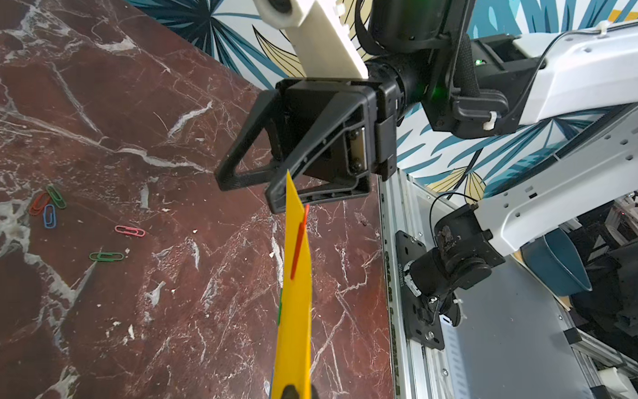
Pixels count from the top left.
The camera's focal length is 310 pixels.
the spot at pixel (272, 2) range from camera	184 mm.
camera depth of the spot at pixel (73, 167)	315 mm.
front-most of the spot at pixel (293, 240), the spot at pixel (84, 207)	The spot at pixel (293, 240).
